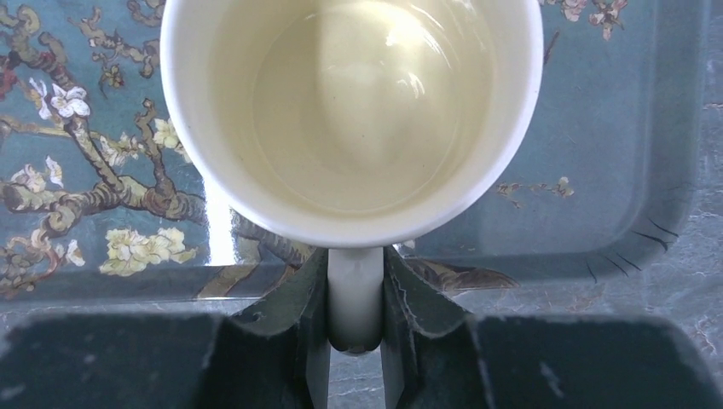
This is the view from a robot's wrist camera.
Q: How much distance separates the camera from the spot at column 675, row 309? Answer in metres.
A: roughly 0.197m
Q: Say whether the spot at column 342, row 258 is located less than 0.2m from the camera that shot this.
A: yes
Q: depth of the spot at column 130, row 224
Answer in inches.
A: roughly 6.9in
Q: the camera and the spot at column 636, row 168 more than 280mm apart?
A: no
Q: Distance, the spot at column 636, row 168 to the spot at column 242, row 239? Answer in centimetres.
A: roughly 19.8cm
